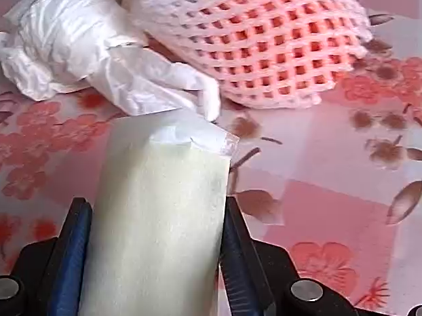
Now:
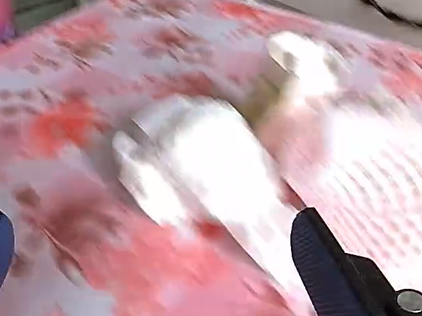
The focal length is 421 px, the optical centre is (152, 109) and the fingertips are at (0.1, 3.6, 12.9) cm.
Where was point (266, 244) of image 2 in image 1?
[132, 92]
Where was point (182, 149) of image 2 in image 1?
[38, 22]
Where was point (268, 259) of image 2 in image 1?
[138, 109]
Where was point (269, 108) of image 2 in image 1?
out of view
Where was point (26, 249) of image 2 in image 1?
out of view
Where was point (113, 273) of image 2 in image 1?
[4, 157]
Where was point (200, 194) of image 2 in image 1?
[64, 61]
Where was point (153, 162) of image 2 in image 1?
[20, 43]
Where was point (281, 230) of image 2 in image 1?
[137, 71]
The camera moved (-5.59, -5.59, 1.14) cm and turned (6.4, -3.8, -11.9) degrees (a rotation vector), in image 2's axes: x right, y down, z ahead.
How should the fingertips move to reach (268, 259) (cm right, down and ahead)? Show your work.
Match in image 1: (138, 109)
Lens distortion: too large to triangulate
Estimated depth: about 19.6 cm
Right of the camera: about 5.8 cm
Down from the camera: about 7.5 cm
Offset = (right, down, depth) - fingertips = (5.8, 7.5, 19.6) - (0.1, 3.6, 12.9) = (5.7, 3.9, 6.7) cm
Between the fingers? no
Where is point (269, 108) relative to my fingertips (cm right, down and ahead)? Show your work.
Match in image 1: out of view, so can't triangulate
Estimated depth: about 25.2 cm
Right of the camera: about 7.2 cm
Down from the camera: about 0.0 cm
Offset = (right, down, depth) - fingertips = (7.2, 0.0, 25.2) - (0.1, 3.6, 12.9) = (7.1, -3.6, 12.3) cm
Between the fingers? no
